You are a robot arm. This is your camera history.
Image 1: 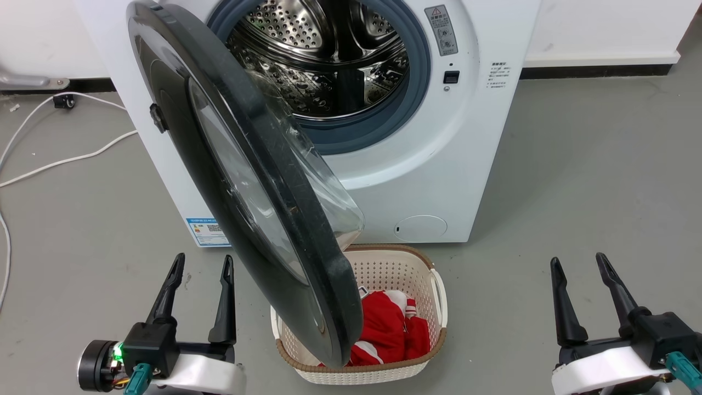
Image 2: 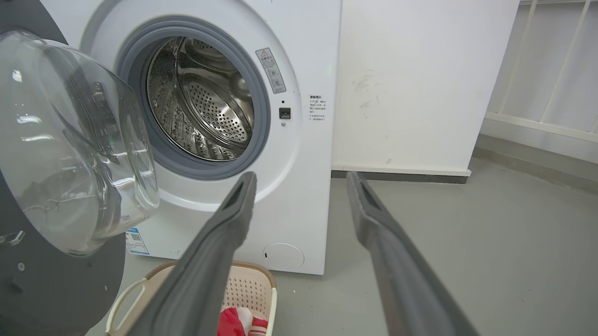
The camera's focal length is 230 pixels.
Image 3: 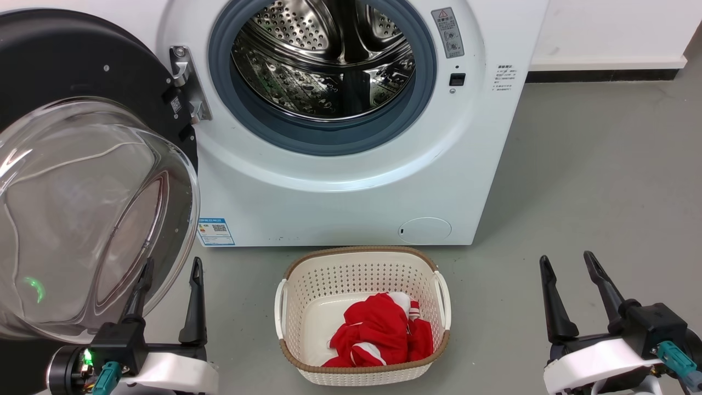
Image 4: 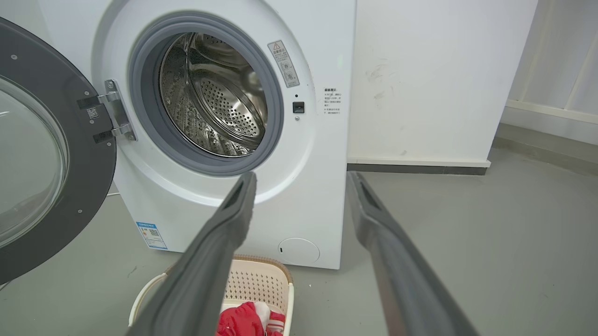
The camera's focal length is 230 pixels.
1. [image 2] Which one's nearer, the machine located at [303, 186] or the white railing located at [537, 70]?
the machine
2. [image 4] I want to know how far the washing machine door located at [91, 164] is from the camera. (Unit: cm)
47.2cm
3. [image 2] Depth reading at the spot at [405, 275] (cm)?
6.4cm
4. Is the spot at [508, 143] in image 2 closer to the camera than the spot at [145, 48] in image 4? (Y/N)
N
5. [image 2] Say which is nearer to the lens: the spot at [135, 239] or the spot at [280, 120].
the spot at [280, 120]
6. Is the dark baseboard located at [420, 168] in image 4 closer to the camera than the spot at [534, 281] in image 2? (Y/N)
N
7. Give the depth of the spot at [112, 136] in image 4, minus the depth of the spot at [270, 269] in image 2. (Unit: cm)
-15.7cm
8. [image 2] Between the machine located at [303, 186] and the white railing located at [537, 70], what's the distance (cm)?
147.8cm
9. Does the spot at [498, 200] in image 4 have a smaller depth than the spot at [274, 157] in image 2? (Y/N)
N
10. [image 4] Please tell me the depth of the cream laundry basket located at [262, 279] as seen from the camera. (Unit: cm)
56.2cm
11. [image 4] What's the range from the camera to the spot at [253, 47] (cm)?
40.8cm
